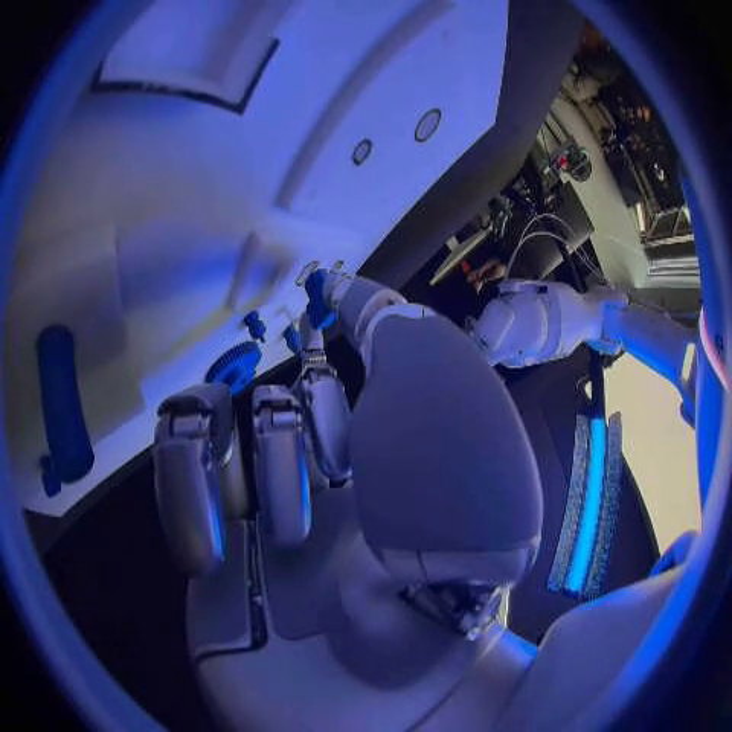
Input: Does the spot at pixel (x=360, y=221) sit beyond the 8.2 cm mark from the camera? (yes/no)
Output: Yes.
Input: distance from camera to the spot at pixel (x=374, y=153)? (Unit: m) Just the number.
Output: 0.089
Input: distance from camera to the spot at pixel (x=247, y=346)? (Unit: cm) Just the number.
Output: 17.4
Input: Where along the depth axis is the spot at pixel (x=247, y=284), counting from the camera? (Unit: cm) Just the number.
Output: 11.1
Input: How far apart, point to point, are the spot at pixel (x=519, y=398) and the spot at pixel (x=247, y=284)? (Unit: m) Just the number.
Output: 2.855
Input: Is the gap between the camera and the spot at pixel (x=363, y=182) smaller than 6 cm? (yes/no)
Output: No.
